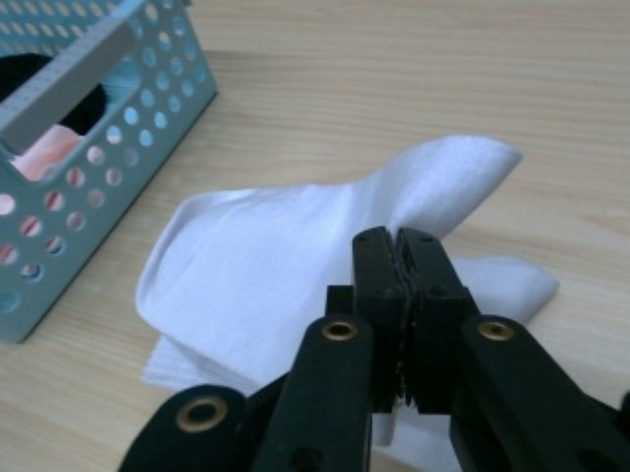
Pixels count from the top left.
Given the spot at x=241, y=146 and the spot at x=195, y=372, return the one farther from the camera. spot at x=241, y=146
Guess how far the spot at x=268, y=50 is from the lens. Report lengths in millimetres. 321
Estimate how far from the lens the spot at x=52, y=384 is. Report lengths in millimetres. 194
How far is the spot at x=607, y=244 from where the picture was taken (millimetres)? 172
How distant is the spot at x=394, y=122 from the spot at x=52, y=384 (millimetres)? 212
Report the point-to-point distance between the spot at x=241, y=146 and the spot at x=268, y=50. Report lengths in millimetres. 104
